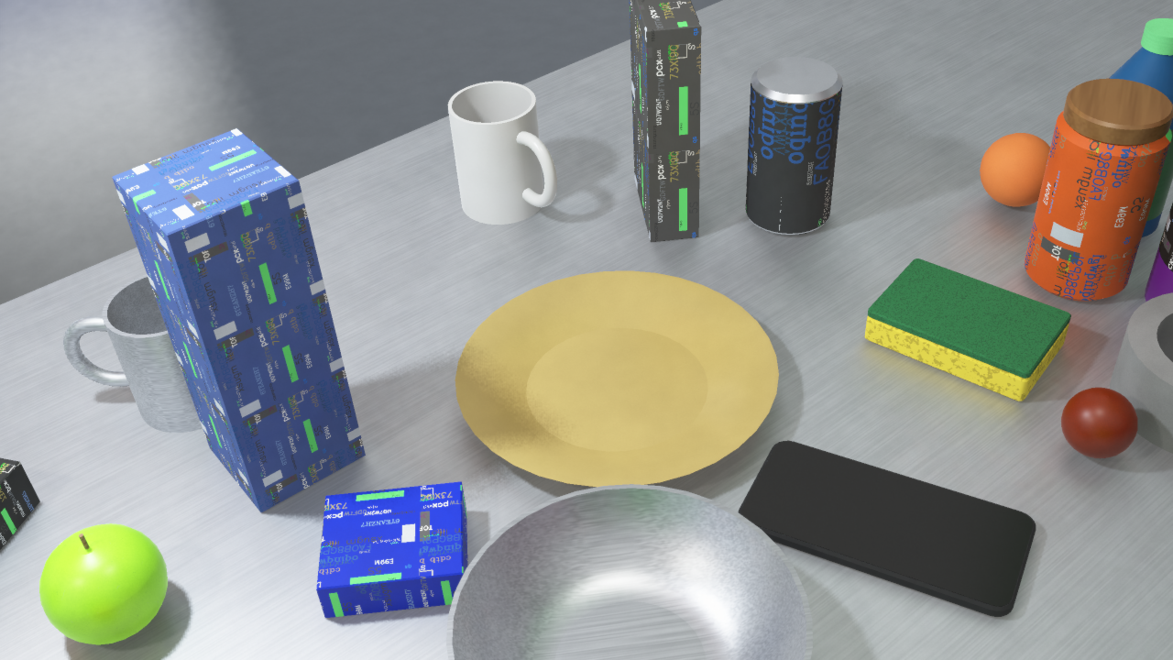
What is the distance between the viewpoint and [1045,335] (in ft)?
2.535

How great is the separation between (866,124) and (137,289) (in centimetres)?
62.0

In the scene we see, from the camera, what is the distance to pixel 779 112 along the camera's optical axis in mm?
848

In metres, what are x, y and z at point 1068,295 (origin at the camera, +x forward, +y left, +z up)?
(0.833, -0.338, 0.024)

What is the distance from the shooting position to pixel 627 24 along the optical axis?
119.93 inches

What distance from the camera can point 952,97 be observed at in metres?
1.068

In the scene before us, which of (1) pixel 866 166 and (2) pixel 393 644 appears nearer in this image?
(2) pixel 393 644

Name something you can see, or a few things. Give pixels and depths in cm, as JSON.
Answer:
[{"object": "box", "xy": [392, 549], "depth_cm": 66.3}]

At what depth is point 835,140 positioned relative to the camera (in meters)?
0.879

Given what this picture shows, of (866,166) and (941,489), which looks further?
(866,166)

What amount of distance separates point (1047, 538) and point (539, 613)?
294 mm

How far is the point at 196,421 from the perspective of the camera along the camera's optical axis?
2.557 ft

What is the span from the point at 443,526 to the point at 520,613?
0.070 m

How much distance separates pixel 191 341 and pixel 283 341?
0.049 m

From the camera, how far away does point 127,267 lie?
931 mm

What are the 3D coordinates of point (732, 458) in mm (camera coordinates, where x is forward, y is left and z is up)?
(739, -91, -80)

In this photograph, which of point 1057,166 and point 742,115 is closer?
point 1057,166

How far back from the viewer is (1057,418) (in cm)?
75.2
